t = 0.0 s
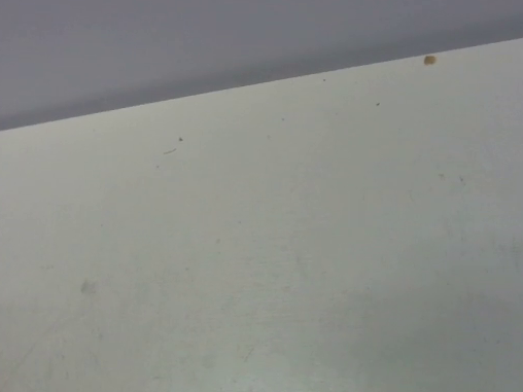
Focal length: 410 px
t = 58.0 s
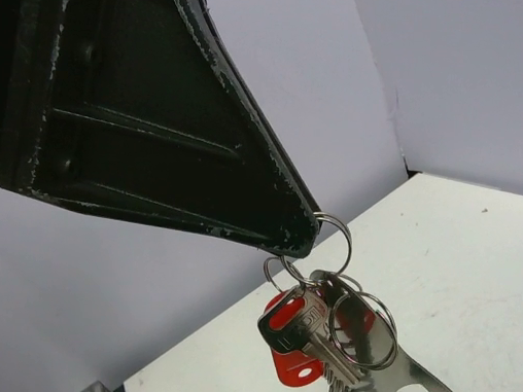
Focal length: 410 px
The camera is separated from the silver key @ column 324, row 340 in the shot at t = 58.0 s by 14.8 cm.
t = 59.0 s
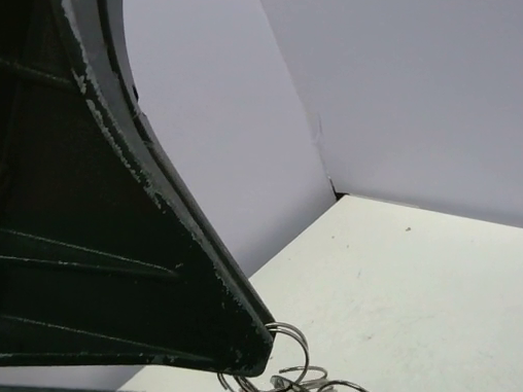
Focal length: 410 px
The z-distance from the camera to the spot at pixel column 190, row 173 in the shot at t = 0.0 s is 40.6 cm.
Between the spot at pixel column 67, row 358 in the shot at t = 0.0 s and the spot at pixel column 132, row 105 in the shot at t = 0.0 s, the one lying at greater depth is the spot at pixel column 132, row 105 in the shot at t = 0.0 s.
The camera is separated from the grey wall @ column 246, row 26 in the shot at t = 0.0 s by 45.8 cm.
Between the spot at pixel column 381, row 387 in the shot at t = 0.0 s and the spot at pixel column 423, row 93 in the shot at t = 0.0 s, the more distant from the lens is the spot at pixel column 423, row 93 in the shot at t = 0.0 s.
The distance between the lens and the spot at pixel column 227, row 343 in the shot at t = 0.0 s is 31.5 cm.
